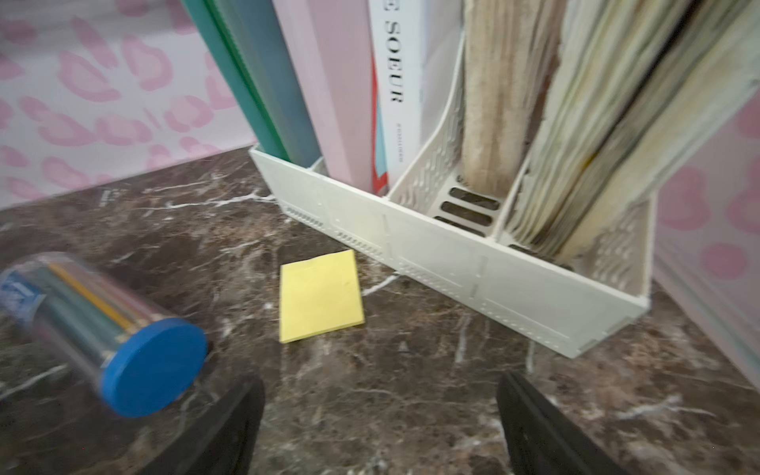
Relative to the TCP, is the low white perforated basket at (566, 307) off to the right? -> Yes
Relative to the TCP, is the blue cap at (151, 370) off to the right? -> No
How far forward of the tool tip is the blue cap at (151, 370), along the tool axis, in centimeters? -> 7.4 centimeters
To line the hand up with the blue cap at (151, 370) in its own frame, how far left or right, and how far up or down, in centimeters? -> Left 17.1 centimeters, then down 8.5 centimeters
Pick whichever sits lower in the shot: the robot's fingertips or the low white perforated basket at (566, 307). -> The robot's fingertips
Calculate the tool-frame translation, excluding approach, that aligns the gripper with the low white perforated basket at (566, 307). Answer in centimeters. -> Right 12.1 centimeters, then down 2.6 centimeters
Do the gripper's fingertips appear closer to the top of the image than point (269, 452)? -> Yes
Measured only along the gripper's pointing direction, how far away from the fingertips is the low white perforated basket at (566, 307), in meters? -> 0.074 meters
